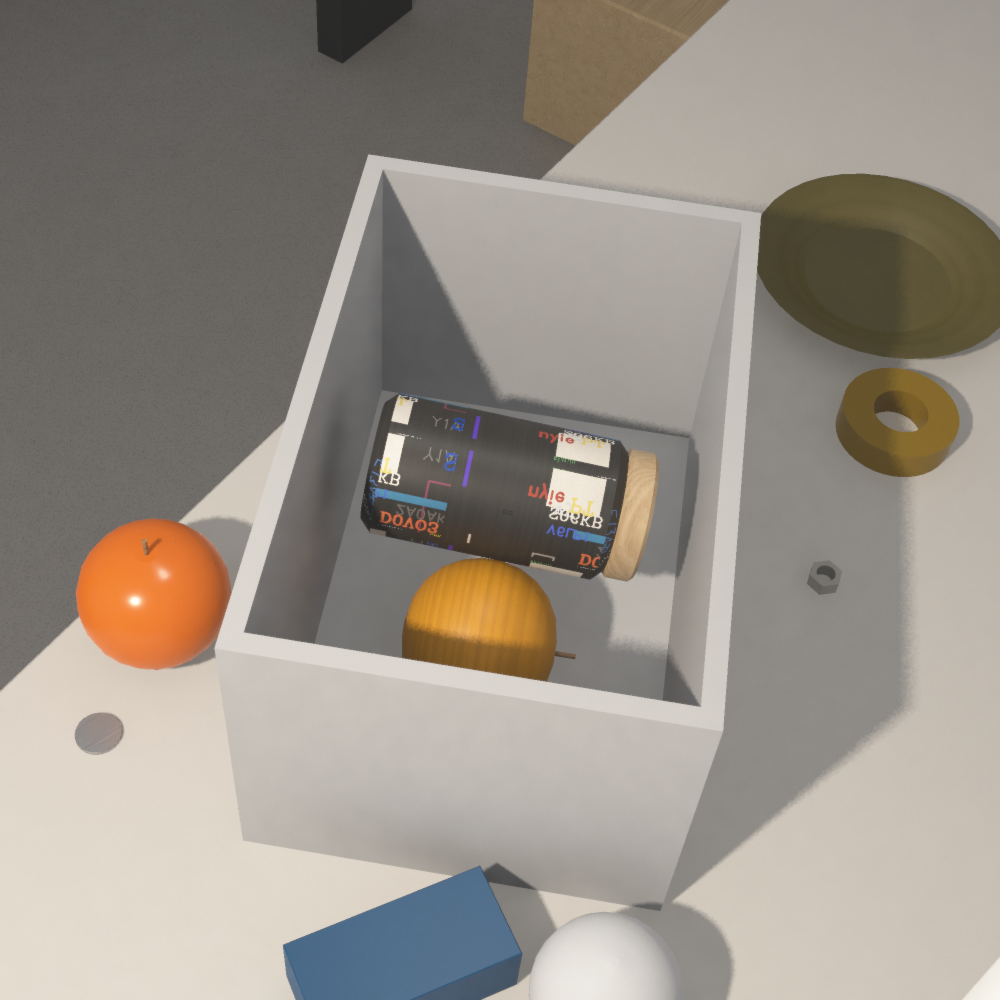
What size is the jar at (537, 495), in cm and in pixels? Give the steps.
Physical size ≈ 13.5 cm
Edges: (370, 459), (651, 520)
Apparent size = √((651 - 370)² + (520 - 459)²) = 288 px
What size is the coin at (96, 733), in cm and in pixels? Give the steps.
Physical size ≈ 2.2 cm
Edges: (75, 733), (121, 733)
Apparent size = 121 - 75 = 46 px
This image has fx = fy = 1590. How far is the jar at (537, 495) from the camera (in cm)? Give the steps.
Depth = focal length × physical size / apparent size = 1590 × 13.5 / 288 = 74.5 cm
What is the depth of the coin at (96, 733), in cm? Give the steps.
Depth = focal length × physical size / apparent size = 1590 × 2.2 / 46 = 76.0 cm
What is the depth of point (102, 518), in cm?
187.6
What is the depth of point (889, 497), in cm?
90.8
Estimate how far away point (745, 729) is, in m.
0.808
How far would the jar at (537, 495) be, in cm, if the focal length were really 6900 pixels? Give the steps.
Depth = focal length × physical size / apparent size = 6900 × 13.5 / 288 = 323.4 cm
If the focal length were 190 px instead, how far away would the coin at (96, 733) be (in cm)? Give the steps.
Depth = focal length × physical size / apparent size = 190 × 2.2 / 46 = 9.1 cm
